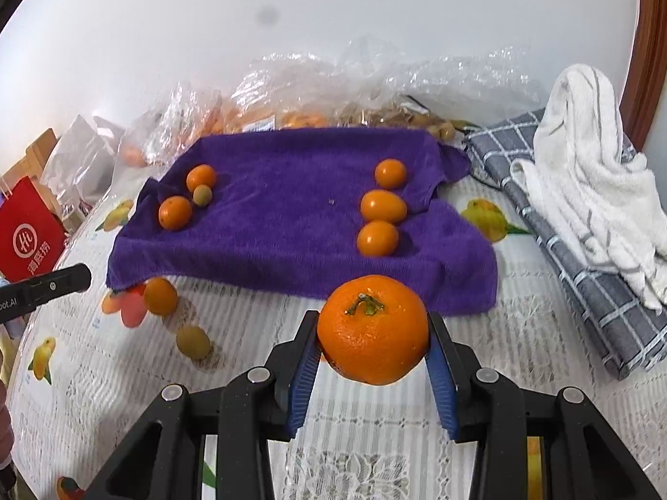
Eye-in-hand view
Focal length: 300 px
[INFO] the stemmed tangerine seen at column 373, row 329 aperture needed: 3.9 cm.
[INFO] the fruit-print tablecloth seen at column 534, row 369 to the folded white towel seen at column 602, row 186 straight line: 16.9 cm.
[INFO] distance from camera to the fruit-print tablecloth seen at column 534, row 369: 18.0 cm.
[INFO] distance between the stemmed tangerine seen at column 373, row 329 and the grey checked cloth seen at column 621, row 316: 21.7 cm.
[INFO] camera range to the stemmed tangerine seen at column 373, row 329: 9.3 cm.
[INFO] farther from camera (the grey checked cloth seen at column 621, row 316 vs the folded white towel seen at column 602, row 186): The folded white towel.
